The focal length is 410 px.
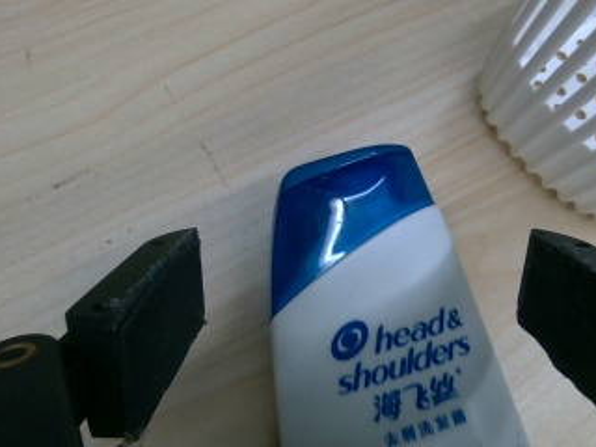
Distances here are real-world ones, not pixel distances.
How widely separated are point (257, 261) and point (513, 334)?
87 mm

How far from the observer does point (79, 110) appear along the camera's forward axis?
0.479 ft

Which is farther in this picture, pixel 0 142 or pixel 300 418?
pixel 0 142

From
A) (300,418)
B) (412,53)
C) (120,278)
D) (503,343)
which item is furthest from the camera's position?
(412,53)

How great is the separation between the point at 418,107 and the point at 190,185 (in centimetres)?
8.7

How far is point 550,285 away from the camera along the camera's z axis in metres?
0.081

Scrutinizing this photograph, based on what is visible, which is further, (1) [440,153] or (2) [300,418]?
(1) [440,153]

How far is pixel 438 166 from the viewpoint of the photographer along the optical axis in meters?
0.143

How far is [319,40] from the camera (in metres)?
0.156

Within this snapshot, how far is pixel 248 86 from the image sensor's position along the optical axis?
15.0 cm

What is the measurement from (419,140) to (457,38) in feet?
0.164

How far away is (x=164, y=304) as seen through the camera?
78 mm

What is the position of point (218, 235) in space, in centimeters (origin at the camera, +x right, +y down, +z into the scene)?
(-2.6, 0.4, 13.4)

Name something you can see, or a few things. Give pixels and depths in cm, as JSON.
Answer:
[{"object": "slick cap", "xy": [345, 209], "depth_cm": 10.4}]

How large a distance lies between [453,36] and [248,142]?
0.094 metres

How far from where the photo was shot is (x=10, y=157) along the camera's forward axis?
0.141 metres

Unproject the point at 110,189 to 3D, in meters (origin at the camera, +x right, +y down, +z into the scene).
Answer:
(-0.062, -0.011, 0.138)

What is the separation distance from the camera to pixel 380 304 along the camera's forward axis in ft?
0.317
